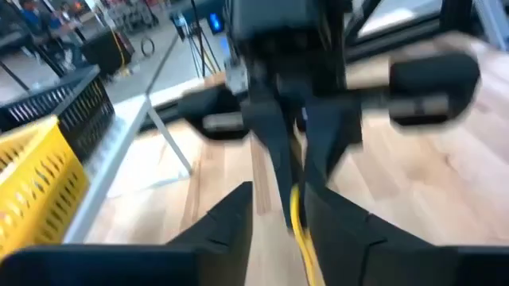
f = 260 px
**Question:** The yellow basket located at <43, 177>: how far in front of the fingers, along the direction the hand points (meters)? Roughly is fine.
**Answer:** About 0.06 meters along the axis.

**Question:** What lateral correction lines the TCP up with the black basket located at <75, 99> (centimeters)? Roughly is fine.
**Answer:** Probably 19 centimeters left.

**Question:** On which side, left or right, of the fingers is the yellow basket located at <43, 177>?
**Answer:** Left, I think.

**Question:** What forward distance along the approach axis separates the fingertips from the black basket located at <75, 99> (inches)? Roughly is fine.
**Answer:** 6 inches or so.

